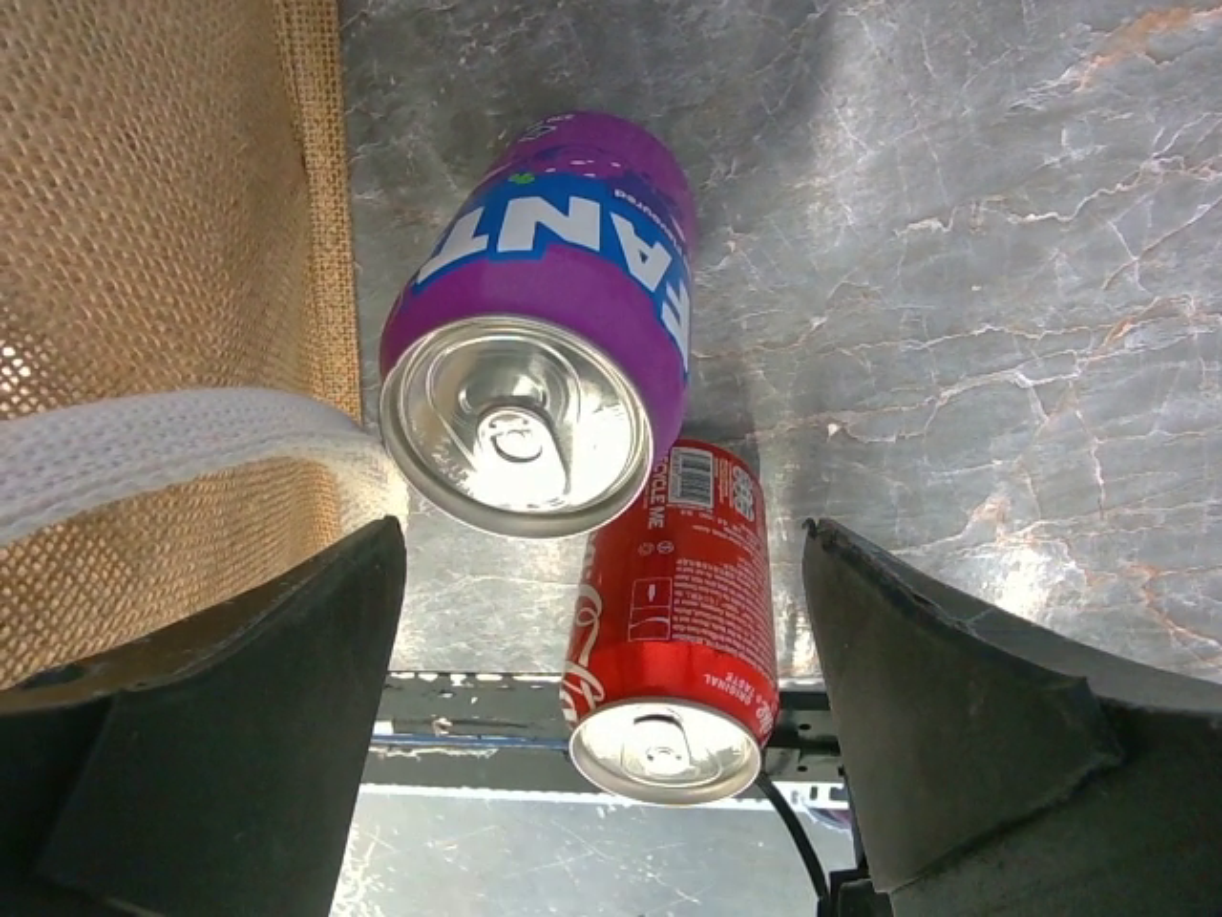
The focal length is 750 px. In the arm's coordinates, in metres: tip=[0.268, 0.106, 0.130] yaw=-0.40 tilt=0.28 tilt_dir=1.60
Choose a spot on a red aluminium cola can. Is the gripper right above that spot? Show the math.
Red aluminium cola can: at (669, 686)
Where the gripper would land: (606, 521)
Offset right in the picture: about 0.017 m
Offset up in the picture: about -0.062 m
Picture right, in the arm's axes = (cos(yaw), sin(yaw)) = (cos(-0.40), sin(-0.40)) = (0.921, -0.389)
Picture up, in the arm's axes = (-sin(yaw), cos(yaw)) = (0.389, 0.921)
Move = offset right * picture right + offset up * picture up = 0.017 * (0.921, -0.389) + (-0.062) * (0.389, 0.921) = (-0.008, -0.064) m
Goal = tip + move = (0.268, 0.106) + (-0.008, -0.064) = (0.260, 0.042) m
Distance to move = sqrt((-0.008)^2 + (-0.064)^2) = 0.064 m
Lined up (within 0.02 m)? 0.064 >= 0.02, so no
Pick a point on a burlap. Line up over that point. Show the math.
Burlap: at (176, 249)
Where the gripper would land: (606, 521)
Offset right in the picture: about -0.091 m
Offset up in the picture: about 0.046 m
Picture right, in the arm's axes = (cos(yaw), sin(yaw)) = (cos(-0.40), sin(-0.40)) = (0.921, -0.389)
Picture up, in the arm's axes = (-sin(yaw), cos(yaw)) = (0.389, 0.921)
Move = offset right * picture right + offset up * picture up = -0.091 * (0.921, -0.389) + 0.046 * (0.389, 0.921) = (-0.066, 0.078) m
Goal = tip + move = (0.268, 0.106) + (-0.066, 0.078) = (0.202, 0.184) m
Distance to move = sqrt((-0.066)^2 + 0.078^2) = 0.102 m
Lined up to begin with (within 0.02 m)? 0.102 >= 0.02, so no
